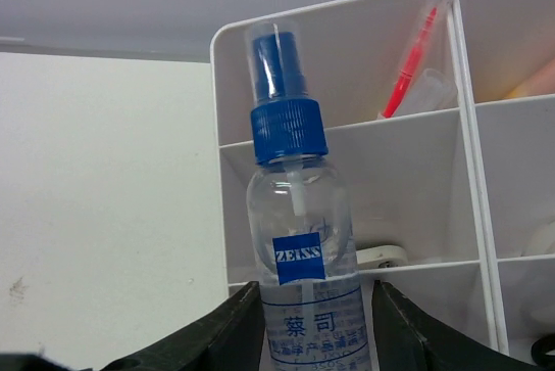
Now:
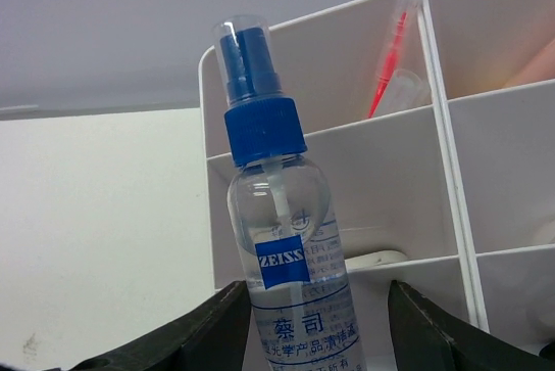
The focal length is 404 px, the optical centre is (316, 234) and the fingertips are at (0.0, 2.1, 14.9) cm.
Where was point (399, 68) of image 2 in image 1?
[428, 68]
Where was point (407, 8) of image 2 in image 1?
[438, 4]
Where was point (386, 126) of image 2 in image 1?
[410, 125]
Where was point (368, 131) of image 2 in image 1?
[393, 127]
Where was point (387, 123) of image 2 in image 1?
[411, 122]
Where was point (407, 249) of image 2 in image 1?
[408, 244]
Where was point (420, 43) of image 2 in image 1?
[449, 42]
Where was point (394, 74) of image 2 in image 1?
[421, 72]
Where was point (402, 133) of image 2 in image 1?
[425, 132]
